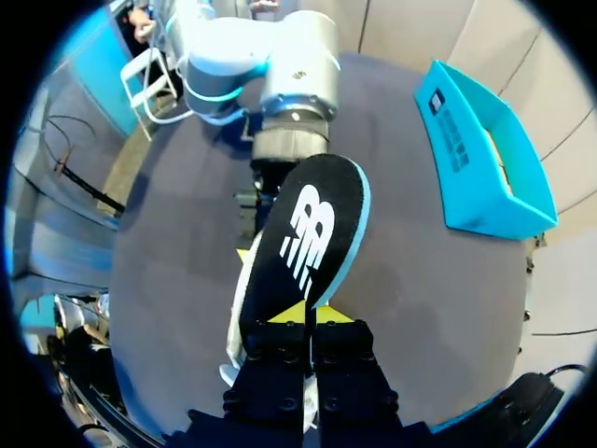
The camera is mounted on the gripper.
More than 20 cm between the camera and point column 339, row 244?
no
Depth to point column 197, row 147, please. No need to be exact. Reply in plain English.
Point column 197, row 147 has a depth from the camera of 32 cm.
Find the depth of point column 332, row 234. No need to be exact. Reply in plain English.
The depth of point column 332, row 234 is 10 cm.
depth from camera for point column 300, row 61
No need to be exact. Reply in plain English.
Along the camera's viewing axis, point column 300, row 61 is 17 cm out.
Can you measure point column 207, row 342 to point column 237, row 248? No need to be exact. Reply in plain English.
The distance separating point column 207, row 342 and point column 237, row 248 is roughly 16 cm.
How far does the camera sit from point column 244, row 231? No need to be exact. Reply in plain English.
From the lens, point column 244, row 231 is about 22 cm away.
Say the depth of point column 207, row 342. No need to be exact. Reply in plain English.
The estimated depth of point column 207, row 342 from the camera is 23 cm.
